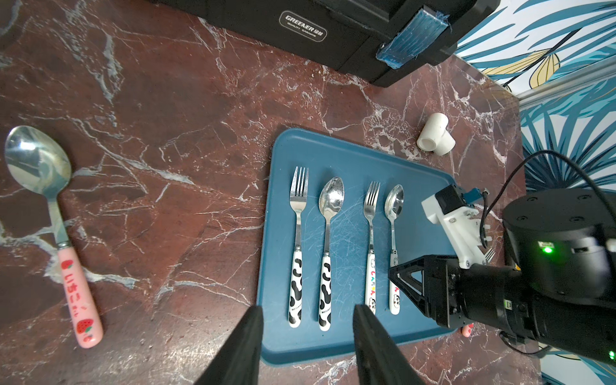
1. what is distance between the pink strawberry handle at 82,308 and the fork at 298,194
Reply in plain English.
The segment joining the pink strawberry handle at 82,308 and the fork at 298,194 has a length of 22.2 cm.
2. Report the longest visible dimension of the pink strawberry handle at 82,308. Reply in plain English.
Along its longest axis, the pink strawberry handle at 82,308 measures 8.1 cm.
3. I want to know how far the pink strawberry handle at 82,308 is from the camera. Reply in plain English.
From the lens, the pink strawberry handle at 82,308 is about 18.0 cm away.
